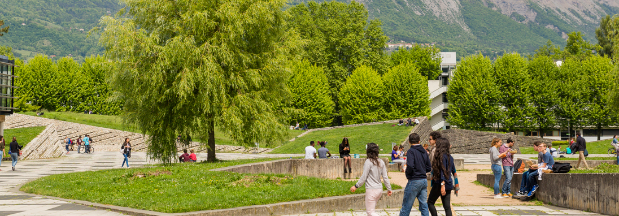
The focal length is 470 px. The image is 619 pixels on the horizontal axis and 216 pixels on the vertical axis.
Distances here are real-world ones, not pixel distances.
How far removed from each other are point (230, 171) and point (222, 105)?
4.54 meters

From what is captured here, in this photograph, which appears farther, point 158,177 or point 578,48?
point 578,48

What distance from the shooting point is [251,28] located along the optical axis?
800 inches

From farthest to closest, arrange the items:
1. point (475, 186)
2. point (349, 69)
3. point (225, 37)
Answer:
point (349, 69) > point (225, 37) > point (475, 186)

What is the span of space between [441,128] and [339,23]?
2200 cm

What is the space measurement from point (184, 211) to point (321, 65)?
5697 cm

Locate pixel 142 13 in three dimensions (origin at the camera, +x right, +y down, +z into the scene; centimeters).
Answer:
(-701, -394, 2012)

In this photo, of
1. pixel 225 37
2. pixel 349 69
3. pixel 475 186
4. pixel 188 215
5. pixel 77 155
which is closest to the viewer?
pixel 188 215

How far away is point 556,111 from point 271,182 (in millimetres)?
53620

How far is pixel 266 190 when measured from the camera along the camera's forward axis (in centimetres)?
1140

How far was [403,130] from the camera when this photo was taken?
4602cm

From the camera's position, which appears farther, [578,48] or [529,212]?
[578,48]

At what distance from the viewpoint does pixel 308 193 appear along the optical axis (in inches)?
426

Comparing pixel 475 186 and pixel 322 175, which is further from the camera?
pixel 322 175

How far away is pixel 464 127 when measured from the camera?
191ft

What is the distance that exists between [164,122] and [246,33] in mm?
5126

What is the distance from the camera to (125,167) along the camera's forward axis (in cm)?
2392

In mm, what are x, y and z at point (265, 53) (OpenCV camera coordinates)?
(-1934, -2414, 21082)

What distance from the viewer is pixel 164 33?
20129 millimetres

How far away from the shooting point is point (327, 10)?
68338 millimetres

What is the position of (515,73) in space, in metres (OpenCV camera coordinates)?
(25.10, -4.24, 56.98)

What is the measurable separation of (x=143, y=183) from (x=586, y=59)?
60911 mm

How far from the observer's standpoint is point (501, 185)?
47.4ft
